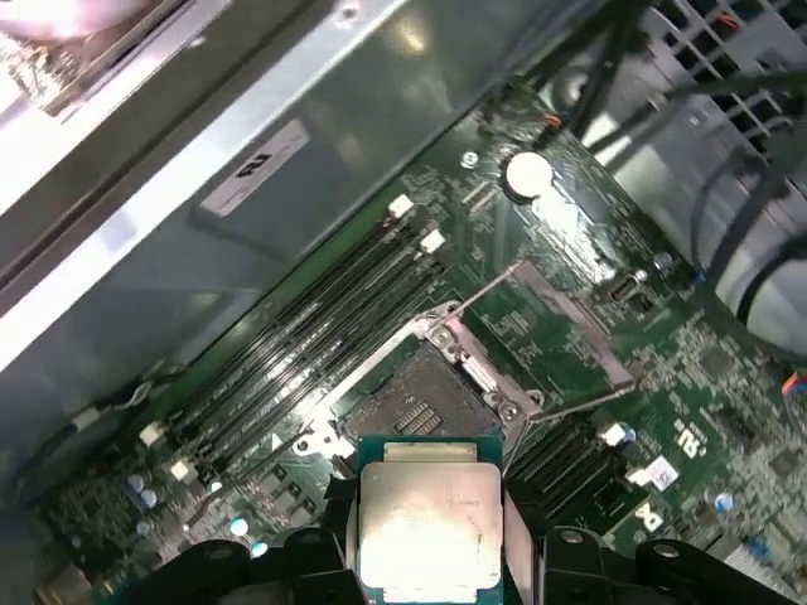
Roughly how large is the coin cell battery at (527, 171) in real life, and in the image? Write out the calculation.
True size ~ 2.3 cm
Opposite edges: (504, 192), (543, 158)
Size in the image = sqrt((543 - 504)**2 + (192 - 158)**2) = 52 px
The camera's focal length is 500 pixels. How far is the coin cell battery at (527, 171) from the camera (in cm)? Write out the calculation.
Distance = focal length * true size / size in the image = 500 * 2.3 / 52 = 22.1 cm
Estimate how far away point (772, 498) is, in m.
0.232
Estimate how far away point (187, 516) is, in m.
0.235
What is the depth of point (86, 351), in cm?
12.1
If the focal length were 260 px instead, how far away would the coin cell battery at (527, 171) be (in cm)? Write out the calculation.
Distance = focal length * true size / size in the image = 260 * 2.3 / 52 = 11.5 cm
